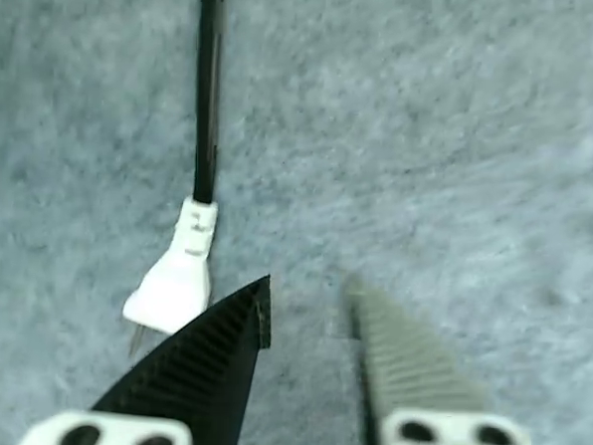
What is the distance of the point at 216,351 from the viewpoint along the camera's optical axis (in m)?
0.101

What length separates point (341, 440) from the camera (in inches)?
6.06

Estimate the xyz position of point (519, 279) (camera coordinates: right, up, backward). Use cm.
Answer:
(6.3, -1.6, -12.9)

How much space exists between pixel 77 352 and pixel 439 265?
11.7cm

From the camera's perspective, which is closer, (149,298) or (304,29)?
(304,29)

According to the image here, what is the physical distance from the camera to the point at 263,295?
12.7cm

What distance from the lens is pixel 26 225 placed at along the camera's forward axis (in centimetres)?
12.8

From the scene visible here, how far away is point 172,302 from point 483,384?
0.327ft

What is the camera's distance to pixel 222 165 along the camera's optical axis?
0.390ft

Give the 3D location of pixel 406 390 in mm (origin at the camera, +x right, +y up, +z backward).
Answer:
(21, -32, -87)

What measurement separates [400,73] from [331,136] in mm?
22

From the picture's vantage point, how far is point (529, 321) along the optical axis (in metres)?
0.134

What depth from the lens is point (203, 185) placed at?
0.123 m

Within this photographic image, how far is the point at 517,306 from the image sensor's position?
0.435ft

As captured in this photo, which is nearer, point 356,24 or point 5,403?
point 356,24

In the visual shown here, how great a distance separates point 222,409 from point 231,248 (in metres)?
0.049

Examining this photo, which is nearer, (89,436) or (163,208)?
(89,436)
